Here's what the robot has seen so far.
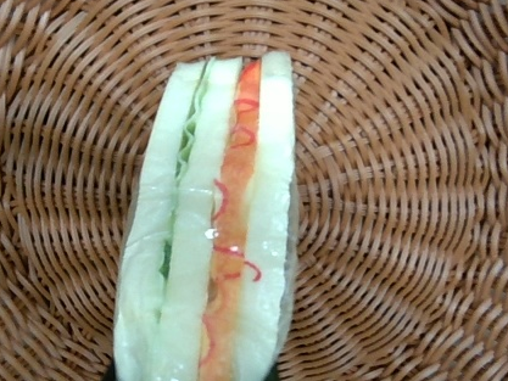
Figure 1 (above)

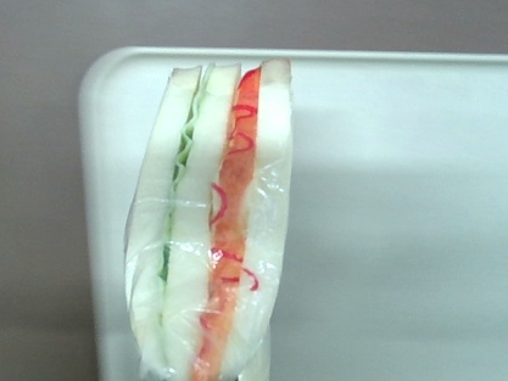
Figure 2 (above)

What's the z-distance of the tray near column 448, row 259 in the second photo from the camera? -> 32.6 centimetres from the camera.
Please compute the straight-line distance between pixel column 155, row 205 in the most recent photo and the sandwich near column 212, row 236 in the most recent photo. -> 2.1 centimetres
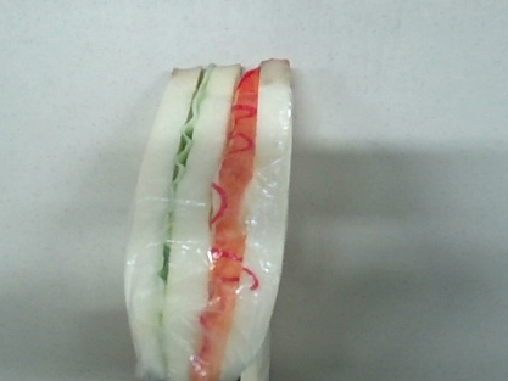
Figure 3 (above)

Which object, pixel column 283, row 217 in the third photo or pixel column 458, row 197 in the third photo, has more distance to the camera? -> Pixel column 458, row 197 in the third photo sits farther back.
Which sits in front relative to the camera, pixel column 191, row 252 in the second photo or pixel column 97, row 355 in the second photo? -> Closer: pixel column 191, row 252 in the second photo
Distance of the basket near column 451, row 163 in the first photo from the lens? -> The depth is 20.9 centimetres.
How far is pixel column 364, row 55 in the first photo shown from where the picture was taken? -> Approximately 20.0 centimetres.
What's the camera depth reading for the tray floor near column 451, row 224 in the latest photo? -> Its depth is about 21.1 centimetres.
